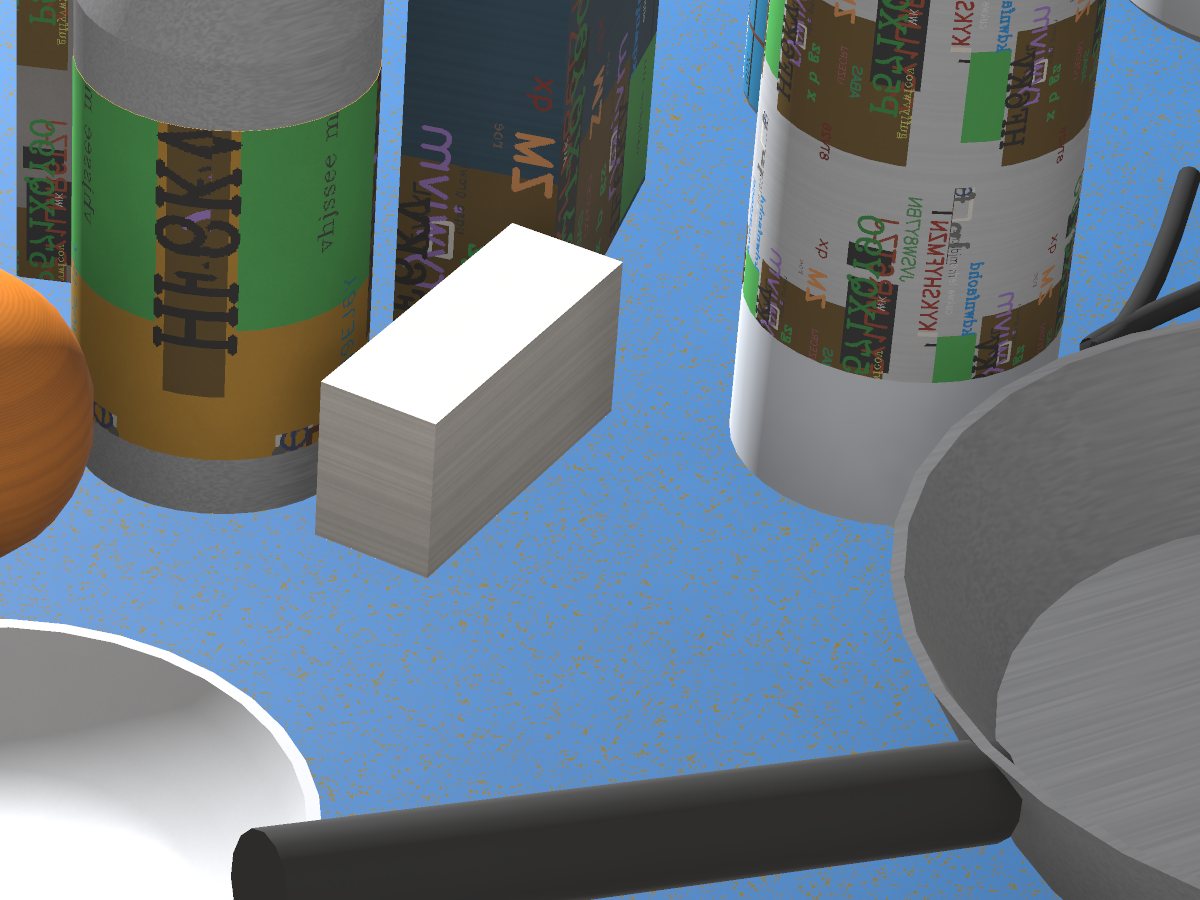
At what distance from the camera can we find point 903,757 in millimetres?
1035

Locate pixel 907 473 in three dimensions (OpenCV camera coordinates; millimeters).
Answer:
(71, 5, 1182)

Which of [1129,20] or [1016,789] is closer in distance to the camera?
[1016,789]

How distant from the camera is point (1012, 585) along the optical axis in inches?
45.23

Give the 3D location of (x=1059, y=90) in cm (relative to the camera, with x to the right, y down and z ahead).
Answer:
(10.3, -8.0, 113.8)

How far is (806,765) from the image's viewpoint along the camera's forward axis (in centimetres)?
102.3

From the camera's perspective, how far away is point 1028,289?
45.87 inches

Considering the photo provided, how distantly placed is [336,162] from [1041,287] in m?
0.165

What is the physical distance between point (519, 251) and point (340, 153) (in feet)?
0.252

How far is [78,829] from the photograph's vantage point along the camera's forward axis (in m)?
1.069

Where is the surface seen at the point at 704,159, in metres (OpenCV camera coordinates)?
(0.027, -0.075, 1.325)

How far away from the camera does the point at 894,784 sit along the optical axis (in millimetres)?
1028

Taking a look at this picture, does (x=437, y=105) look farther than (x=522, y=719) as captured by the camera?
Yes

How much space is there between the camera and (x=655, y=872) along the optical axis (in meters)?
0.997

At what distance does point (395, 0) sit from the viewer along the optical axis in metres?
1.386

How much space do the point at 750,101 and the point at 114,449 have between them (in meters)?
0.242

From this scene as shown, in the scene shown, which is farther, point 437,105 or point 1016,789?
point 437,105

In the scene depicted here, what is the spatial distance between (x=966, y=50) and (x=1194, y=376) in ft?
0.370

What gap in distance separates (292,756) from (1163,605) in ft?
0.729

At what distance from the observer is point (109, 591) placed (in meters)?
1.148

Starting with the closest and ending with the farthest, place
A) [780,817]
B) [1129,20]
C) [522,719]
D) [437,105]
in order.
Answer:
[780,817] < [522,719] < [437,105] < [1129,20]

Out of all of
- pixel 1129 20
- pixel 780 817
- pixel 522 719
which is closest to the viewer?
pixel 780 817

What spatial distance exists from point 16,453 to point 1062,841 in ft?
0.812
